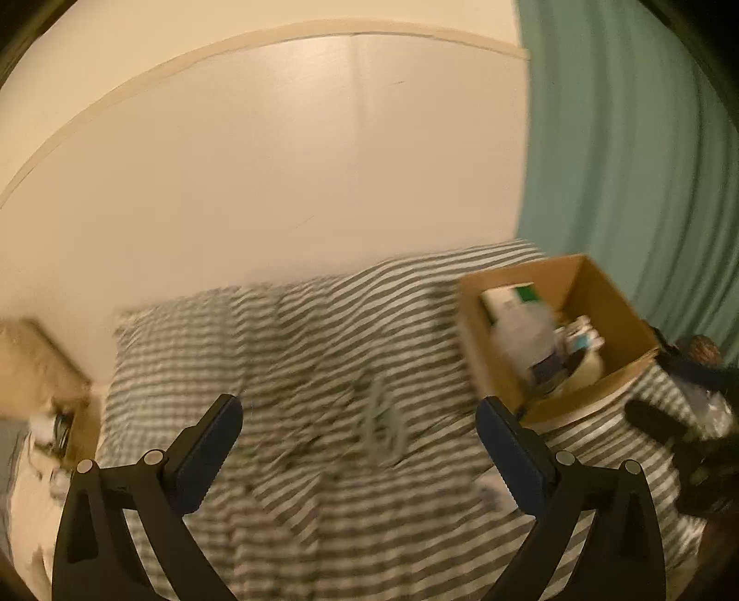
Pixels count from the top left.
Is there a grey-and-white checked bed cover in this image? Return a boolean.
True
Is the separation between the spot at (552, 376) and the camera under 10 cm? Return a boolean.
False
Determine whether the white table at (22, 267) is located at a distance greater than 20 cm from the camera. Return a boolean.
White table not visible
Find a cream wall and give the pixel.
(277, 176)
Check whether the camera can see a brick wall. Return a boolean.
False
